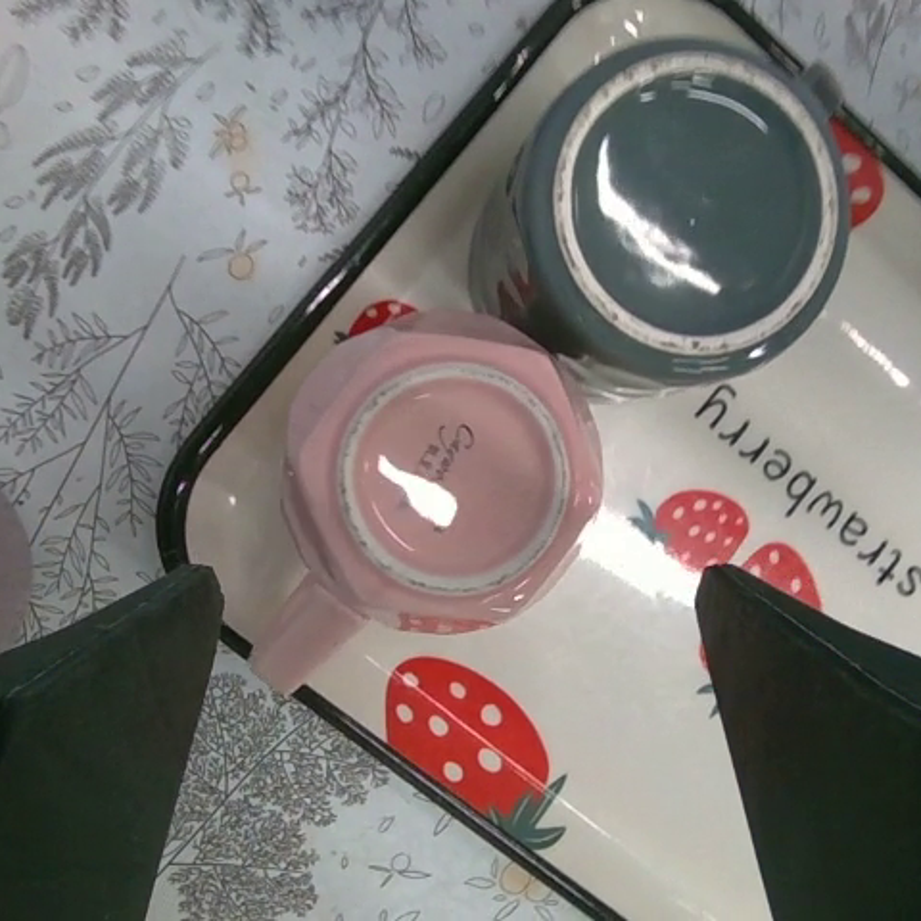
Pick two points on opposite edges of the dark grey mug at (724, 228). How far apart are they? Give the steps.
Real size ≈ 8.4 cm
Endpoints: (517, 159), (841, 267)
Size in pixels = √((841 - 517)² + (267 - 159)²) = 342 px
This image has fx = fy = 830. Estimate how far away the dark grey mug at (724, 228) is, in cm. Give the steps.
Distance = focal length · real size / size in pixels = 830 · 8.4 / 342 = 20.4 cm
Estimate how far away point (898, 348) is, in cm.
29.5
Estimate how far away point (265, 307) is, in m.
0.272
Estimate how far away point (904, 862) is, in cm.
8.1
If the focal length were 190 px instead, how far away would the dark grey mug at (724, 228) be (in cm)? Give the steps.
Distance = focal length · real size / size in pixels = 190 · 8.4 / 342 = 4.7 cm
